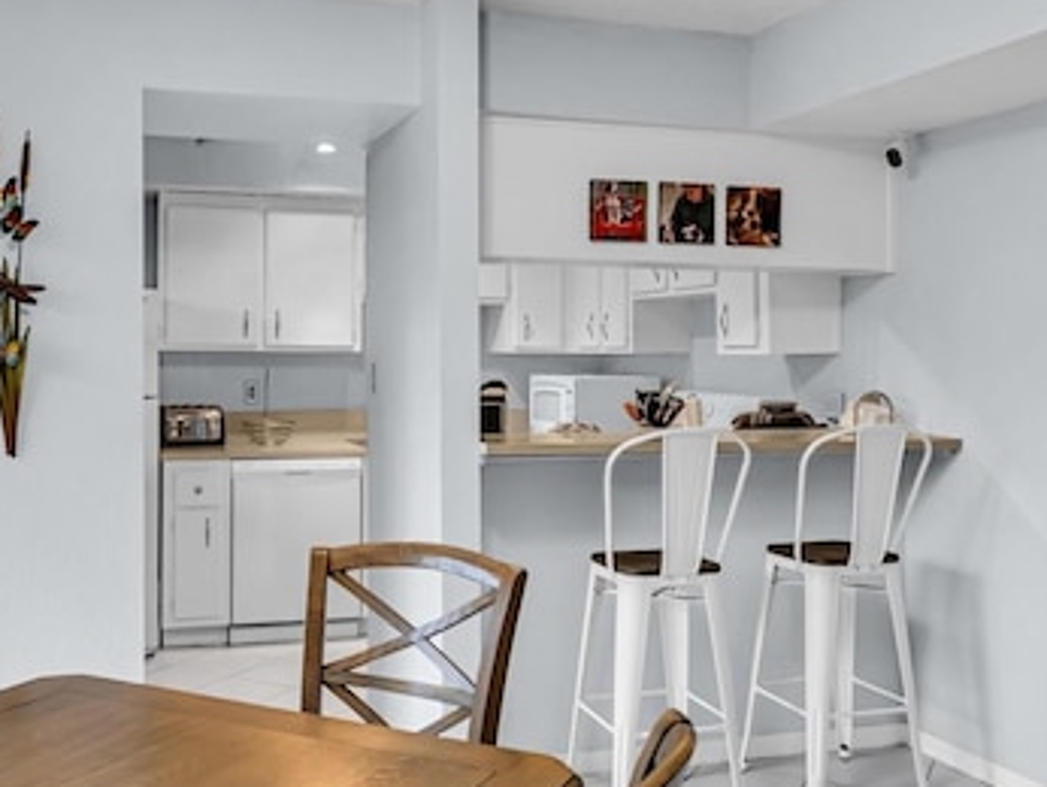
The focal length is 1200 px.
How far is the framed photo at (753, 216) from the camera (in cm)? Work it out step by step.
Edges: (753, 185), (753, 248)
Physical size: about 20.9 cm
Apparent size = 248 - 185 = 63 px
Distance from the camera = focal length * physical size / apparent size = 1200 * 20.9 / 63 = 398.1 cm
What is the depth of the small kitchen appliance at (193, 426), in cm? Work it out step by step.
Edges: (160, 426), (225, 426)
Physical size: about 30.6 cm
Apparent size = 225 - 160 = 65 px
Distance from the camera = focal length * physical size / apparent size = 1200 * 30.6 / 65 = 564.9 cm
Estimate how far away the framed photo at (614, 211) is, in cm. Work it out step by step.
Edges: (619, 179), (619, 243)
Physical size: about 20.7 cm
Apparent size = 243 - 179 = 64 px
Distance from the camera = focal length * physical size / apparent size = 1200 * 20.7 / 64 = 388.1 cm
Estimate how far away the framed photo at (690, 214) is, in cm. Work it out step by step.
Edges: (686, 182), (686, 245)
Physical size: about 20.7 cm
Apparent size = 245 - 182 = 63 px
Distance from the camera = focal length * physical size / apparent size = 1200 * 20.7 / 63 = 394.3 cm
